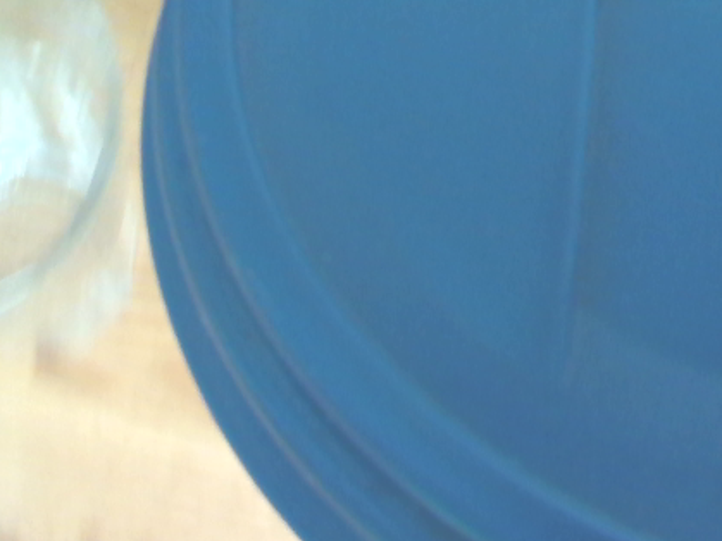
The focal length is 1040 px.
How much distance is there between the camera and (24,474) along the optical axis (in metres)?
0.36

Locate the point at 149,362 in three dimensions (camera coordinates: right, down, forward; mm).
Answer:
(-73, 32, 368)

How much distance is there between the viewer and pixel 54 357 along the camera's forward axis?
0.36m

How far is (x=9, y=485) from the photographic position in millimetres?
355

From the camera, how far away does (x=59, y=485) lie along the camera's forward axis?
0.36 meters

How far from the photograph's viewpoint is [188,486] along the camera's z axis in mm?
363

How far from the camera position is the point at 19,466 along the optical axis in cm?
35.6

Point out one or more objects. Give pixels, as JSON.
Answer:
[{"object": "dark blue lid", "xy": [609, 290]}]

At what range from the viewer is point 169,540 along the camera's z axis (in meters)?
0.36

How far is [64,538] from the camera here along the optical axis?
355mm
